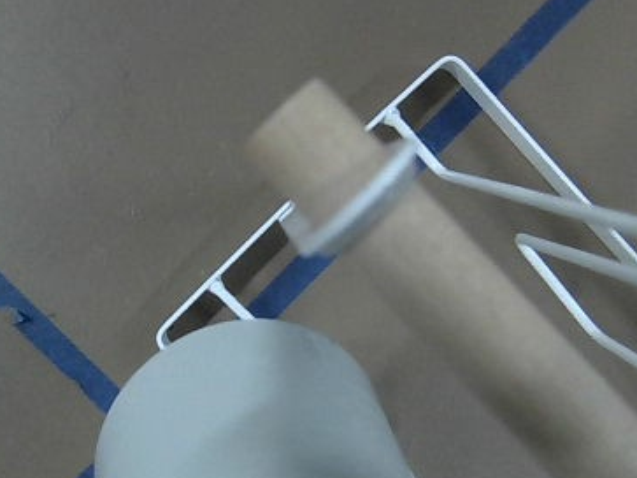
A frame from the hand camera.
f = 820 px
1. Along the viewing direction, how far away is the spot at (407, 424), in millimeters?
277 millimeters
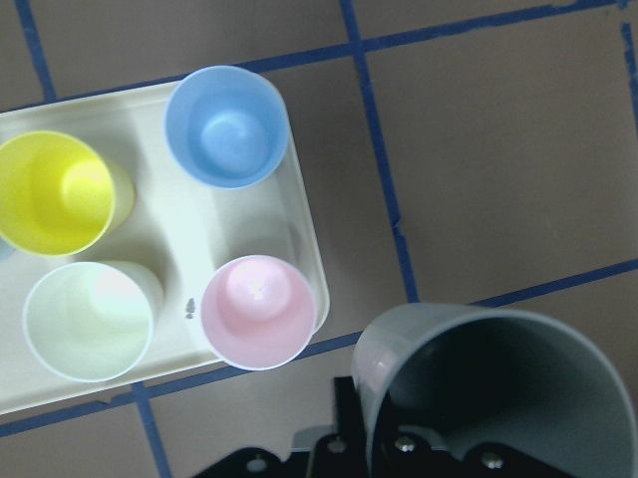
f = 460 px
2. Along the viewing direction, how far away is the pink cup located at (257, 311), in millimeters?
359 millimeters
